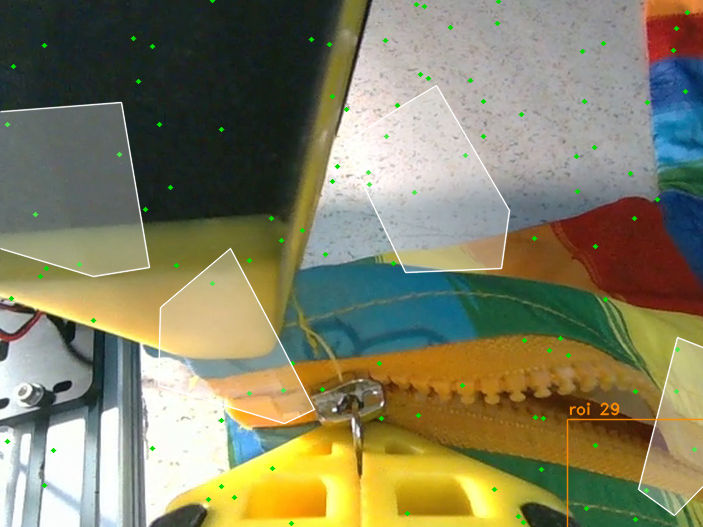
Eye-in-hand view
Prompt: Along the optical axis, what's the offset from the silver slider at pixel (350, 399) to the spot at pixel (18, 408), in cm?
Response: 19.6 cm

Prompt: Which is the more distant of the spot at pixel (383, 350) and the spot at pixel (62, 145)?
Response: the spot at pixel (383, 350)

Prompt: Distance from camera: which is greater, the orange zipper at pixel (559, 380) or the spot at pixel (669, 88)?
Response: the spot at pixel (669, 88)

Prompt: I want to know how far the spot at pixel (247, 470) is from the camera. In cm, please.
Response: 7.2 cm

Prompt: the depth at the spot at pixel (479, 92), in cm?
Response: 38.5 cm

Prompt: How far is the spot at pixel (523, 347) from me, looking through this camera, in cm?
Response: 8.7 cm

